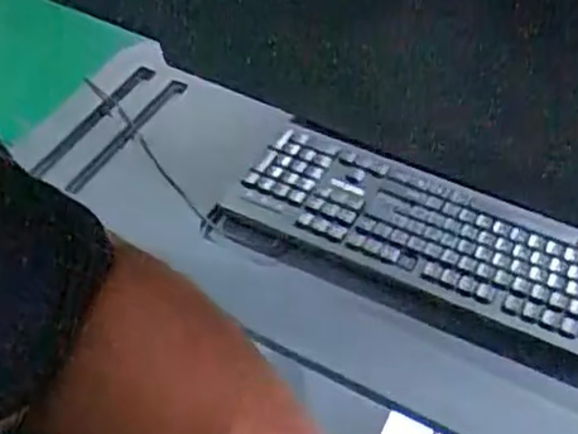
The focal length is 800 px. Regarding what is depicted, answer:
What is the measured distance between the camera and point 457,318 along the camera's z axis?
0.730 metres

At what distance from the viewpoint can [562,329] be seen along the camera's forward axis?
699mm

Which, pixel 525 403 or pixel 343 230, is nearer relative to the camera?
pixel 525 403

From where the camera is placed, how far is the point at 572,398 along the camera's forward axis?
26.81 inches

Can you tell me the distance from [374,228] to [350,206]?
41mm

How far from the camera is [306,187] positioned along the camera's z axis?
839 millimetres

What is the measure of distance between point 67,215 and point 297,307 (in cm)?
47.3

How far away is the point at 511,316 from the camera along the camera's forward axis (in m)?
0.720

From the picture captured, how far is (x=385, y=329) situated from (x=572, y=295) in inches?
6.96

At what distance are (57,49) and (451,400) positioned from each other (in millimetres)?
655

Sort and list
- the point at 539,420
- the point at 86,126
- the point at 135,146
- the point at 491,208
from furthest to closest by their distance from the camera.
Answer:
the point at 86,126 > the point at 135,146 > the point at 491,208 > the point at 539,420

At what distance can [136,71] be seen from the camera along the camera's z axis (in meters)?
1.008

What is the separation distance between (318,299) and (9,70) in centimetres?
58.8

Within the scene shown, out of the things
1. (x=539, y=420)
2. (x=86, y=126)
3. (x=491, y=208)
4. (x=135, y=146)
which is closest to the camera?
(x=539, y=420)

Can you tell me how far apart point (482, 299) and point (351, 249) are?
0.138 metres

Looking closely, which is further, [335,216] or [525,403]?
[335,216]

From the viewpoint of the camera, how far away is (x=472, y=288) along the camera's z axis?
0.738 m

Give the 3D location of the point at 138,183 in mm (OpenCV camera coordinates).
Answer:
(-175, -39, 961)

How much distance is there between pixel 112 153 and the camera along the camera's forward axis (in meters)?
0.989

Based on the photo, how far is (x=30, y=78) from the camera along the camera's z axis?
110.0cm

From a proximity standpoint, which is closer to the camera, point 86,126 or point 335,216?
point 335,216

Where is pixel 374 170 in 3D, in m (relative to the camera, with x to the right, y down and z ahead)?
(0.088, -0.048, 0.822)

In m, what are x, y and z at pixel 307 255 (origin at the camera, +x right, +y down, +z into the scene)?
(0.019, 0.039, 0.802)
